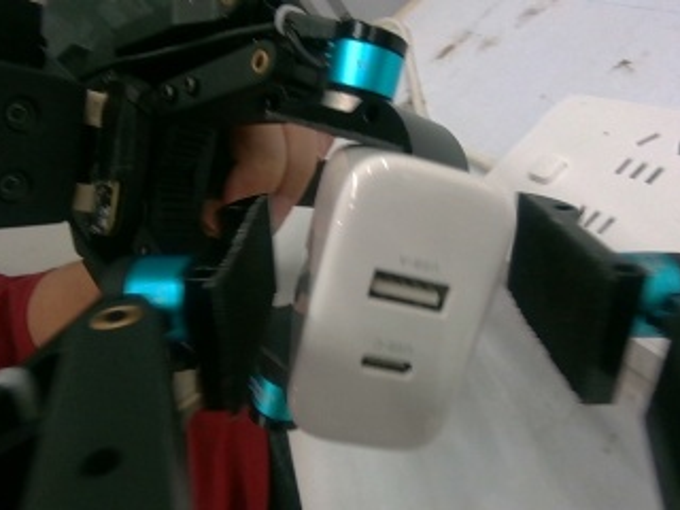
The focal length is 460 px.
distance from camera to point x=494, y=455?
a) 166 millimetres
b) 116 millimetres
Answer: a
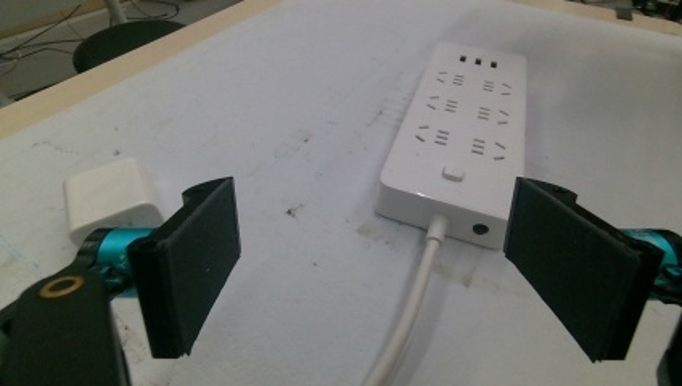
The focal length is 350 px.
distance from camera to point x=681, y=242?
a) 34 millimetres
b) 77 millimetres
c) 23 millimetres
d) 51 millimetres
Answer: b
